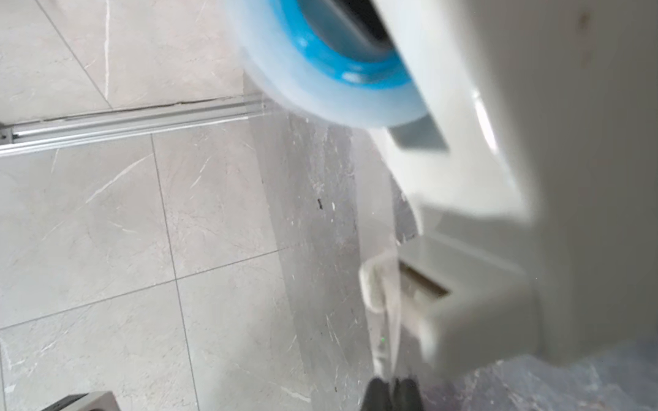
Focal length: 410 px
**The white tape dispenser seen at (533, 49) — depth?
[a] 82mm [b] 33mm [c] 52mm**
[c]

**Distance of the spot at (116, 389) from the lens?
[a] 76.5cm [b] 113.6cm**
[a]

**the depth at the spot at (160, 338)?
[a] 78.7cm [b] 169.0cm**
[a]

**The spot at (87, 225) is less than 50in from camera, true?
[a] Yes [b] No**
[a]

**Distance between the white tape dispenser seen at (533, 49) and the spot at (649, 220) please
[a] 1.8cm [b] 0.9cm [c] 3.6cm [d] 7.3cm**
[c]

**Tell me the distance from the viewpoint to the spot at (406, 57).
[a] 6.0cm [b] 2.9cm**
[a]

